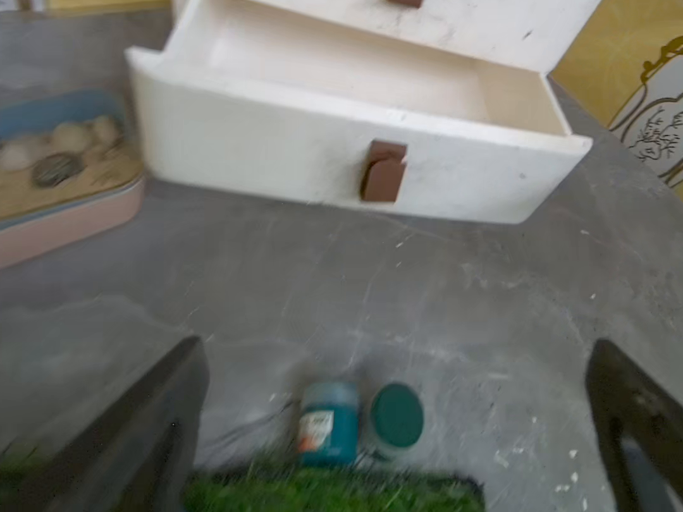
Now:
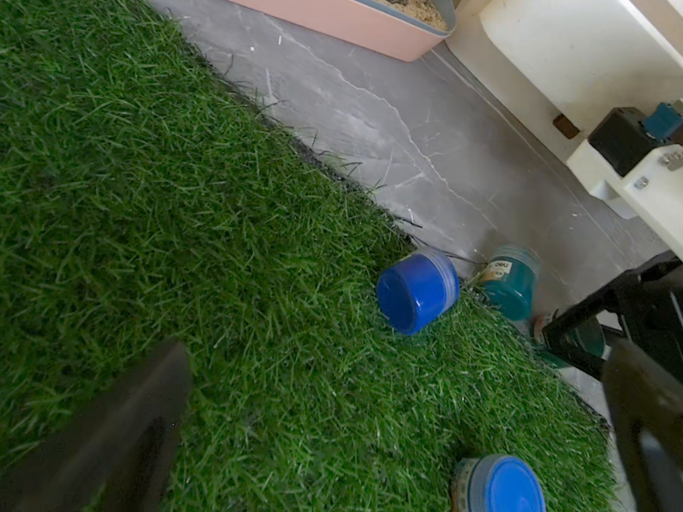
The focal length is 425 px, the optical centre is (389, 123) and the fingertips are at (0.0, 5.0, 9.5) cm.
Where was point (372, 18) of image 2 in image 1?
[19, 233]
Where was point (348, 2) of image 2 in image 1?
out of view
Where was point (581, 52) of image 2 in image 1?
[252, 151]
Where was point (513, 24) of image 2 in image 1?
[167, 158]
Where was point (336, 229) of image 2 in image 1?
out of view
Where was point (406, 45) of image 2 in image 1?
[104, 215]
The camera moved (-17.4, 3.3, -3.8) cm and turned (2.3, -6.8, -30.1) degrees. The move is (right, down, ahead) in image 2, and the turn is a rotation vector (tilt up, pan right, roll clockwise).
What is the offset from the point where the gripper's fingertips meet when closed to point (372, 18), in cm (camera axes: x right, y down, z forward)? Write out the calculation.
Match in image 1: (19, 233)
Lens distortion: small
With the camera's turn undone = (19, 233) rotated by (-2.3, 6.8, 30.1) degrees = (89, 68)
Shift in x = 89 - 372 = -283 px
Pixels from centre = 89 - 389 = -300 px
Depth = (focal length * move right - pixels from centre * move ahead) / shift = (425 * (-17.4) - (-300) * (-3.8)) / (-283) = (-7395 - 1140) / (-283) = -8535 / (-283) = 30.2 cm
Right of the camera ≈ -1.2 cm
Down from the camera ≈ -7.0 cm
Offset = (right, down, depth) - fingertips = (-1.2, -7.0, 30.2) - (0.0, 5.0, 9.5) = (-1.2, -12.0, 20.7) cm
Between the fingers? no
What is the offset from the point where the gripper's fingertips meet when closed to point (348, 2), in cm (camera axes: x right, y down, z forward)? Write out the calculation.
Match in image 1: out of view, so can't triangulate
Depth ≈ 28.9 cm
Right of the camera ≈ -2.8 cm
Down from the camera ≈ -7.7 cm
Offset = (right, down, depth) - fingertips = (-2.8, -7.7, 28.9) - (0.0, 5.0, 9.5) = (-2.8, -12.7, 19.4) cm
Between the fingers? no
